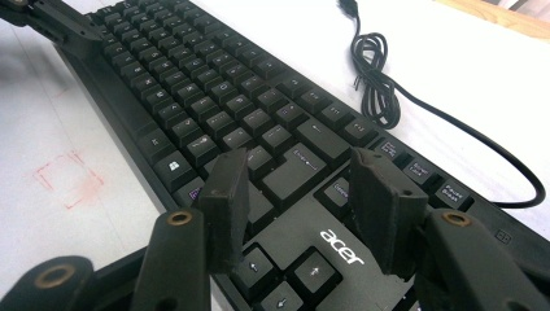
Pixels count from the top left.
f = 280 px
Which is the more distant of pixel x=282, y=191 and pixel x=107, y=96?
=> Pixel x=107, y=96.
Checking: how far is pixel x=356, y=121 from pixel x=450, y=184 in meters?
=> Roughly 0.062m.
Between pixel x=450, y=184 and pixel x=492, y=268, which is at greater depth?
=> Pixel x=450, y=184.
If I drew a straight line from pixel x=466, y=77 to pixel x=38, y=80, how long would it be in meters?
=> Roughly 0.366m.
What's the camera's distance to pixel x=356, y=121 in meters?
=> Roughly 0.173m.
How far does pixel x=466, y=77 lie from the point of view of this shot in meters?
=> Roughly 0.240m.
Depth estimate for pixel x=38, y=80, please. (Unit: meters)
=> Roughly 0.238m.
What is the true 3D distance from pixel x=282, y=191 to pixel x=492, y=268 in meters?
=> Roughly 0.100m.
